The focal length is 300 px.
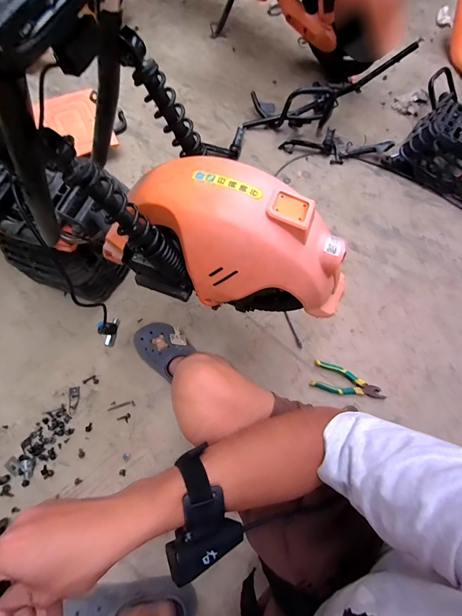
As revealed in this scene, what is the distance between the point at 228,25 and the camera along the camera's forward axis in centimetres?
141.0

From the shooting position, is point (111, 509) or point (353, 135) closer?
point (111, 509)

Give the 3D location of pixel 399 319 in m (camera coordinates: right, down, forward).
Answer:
(0.502, 0.035, 0.902)

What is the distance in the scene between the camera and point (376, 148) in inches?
44.29

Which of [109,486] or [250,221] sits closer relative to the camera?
[250,221]

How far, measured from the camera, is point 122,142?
3.669ft

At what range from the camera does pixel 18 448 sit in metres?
0.718

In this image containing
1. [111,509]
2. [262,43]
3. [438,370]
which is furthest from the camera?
[262,43]

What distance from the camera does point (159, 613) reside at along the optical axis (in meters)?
0.555

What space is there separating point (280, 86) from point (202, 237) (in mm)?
1181

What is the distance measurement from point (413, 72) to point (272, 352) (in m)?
1.460

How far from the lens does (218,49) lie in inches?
53.36

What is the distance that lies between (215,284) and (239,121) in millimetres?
953

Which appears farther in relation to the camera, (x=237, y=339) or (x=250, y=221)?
(x=237, y=339)

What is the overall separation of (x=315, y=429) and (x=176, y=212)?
13.26 inches

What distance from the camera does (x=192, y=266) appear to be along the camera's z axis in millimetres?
494

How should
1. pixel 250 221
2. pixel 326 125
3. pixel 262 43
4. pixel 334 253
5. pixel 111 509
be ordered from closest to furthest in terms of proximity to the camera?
pixel 111 509
pixel 250 221
pixel 334 253
pixel 326 125
pixel 262 43

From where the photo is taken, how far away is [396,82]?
4.375 ft

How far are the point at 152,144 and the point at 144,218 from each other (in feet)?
2.734

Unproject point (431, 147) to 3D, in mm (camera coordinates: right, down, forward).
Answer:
(687, -549, 1040)

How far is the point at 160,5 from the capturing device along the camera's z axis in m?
1.461

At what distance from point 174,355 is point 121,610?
1.595 feet

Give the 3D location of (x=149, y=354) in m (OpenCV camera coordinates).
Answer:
(-0.207, 0.118, 0.767)
